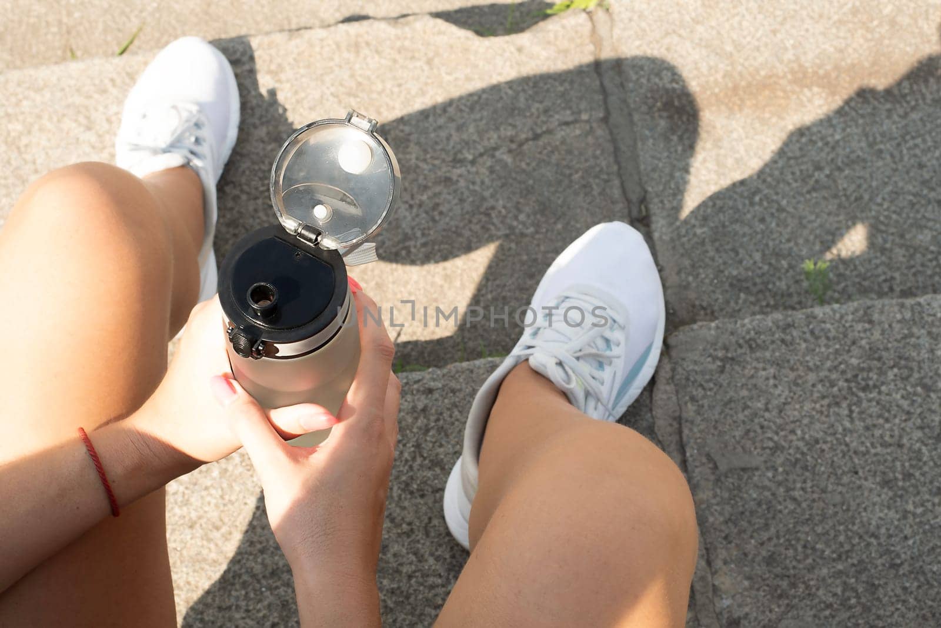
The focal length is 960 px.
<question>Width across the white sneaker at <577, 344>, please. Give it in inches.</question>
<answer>My estimate is 4.0 in.</answer>
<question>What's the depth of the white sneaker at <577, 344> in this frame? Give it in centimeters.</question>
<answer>Depth: 69.9 cm.</answer>
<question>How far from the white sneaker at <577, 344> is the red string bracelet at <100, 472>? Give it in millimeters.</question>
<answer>Estimated: 338 mm.</answer>
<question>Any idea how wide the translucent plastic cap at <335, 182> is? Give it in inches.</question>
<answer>I'd estimate 2.4 in.</answer>
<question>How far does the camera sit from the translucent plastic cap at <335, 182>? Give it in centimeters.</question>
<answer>Maybe 46.9 cm.</answer>
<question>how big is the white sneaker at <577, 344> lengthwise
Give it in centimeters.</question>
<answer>It's 25.3 cm long.</answer>
